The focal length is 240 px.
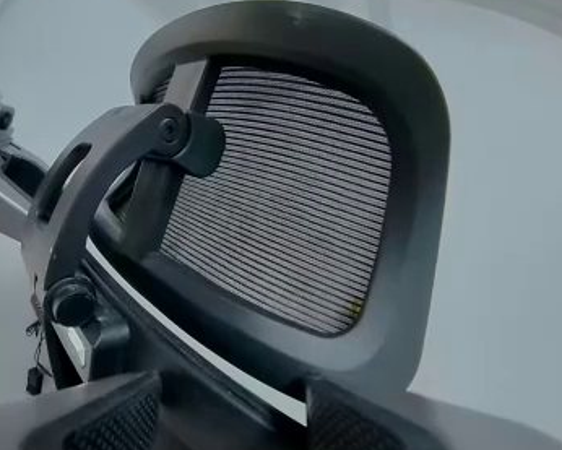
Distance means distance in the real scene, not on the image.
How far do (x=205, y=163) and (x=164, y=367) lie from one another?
98 mm

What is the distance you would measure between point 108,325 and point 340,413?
0.323 feet

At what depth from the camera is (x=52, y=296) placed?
0.248 ft

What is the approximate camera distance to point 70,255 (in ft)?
0.272

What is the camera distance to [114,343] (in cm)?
8.3

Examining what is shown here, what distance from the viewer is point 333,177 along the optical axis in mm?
119

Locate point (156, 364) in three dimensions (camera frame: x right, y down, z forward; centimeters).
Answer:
(-5.0, 5.7, 8.2)

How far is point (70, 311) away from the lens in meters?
0.079

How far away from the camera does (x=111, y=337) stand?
0.271 feet

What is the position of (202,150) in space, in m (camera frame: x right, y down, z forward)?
(-0.038, -0.038, 0.118)

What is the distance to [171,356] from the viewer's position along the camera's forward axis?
82mm

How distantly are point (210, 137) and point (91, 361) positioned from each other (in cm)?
12.2

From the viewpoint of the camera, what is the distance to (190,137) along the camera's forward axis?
0.114 meters

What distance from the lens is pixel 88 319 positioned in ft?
0.272

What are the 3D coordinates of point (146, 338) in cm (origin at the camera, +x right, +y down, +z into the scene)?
(-5.5, 4.7, 8.5)
